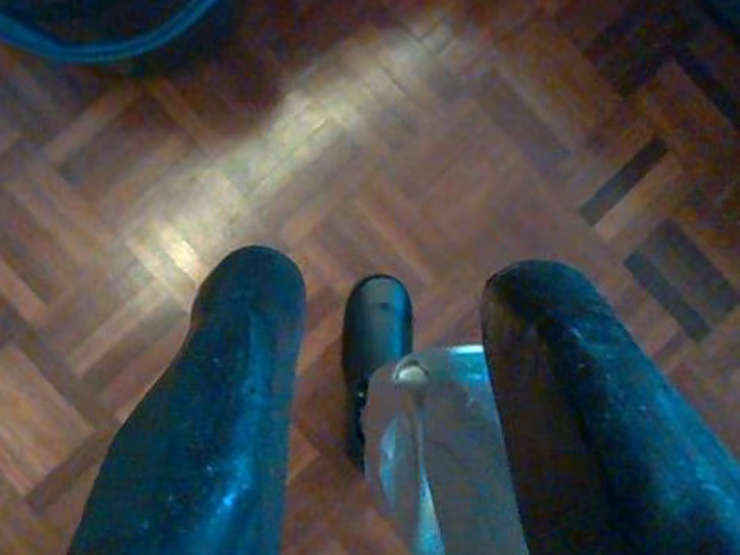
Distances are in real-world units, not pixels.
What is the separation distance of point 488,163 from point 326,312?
23.0 centimetres

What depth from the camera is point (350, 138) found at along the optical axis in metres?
0.651

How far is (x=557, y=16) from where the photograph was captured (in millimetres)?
668

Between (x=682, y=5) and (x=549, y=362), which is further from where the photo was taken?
(x=682, y=5)

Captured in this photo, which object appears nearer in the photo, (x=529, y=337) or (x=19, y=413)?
(x=529, y=337)

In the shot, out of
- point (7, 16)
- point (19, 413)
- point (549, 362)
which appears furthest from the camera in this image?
point (19, 413)

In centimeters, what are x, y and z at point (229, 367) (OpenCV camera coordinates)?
(-1.5, 0.9, 6.7)

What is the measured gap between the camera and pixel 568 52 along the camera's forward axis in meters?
0.671

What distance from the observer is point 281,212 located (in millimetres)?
646

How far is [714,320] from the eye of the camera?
0.694m

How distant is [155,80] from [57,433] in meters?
0.372

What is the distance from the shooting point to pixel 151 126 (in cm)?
63.2

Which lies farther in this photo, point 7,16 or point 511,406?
point 7,16

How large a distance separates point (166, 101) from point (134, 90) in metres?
0.035

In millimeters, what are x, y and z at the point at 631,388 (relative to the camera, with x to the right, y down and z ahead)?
(27, 11, 66)

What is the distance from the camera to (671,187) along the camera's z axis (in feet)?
2.250

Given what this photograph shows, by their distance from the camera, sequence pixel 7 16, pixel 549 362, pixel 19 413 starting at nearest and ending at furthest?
pixel 549 362
pixel 7 16
pixel 19 413

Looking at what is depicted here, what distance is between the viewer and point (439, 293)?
0.663m

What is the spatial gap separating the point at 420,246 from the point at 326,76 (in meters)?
0.203

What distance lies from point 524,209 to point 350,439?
0.981ft

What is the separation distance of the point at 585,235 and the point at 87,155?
52.6cm

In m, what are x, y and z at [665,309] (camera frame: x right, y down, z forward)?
(0.316, 0.034, 0.687)

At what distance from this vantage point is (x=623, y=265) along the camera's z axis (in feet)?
2.238
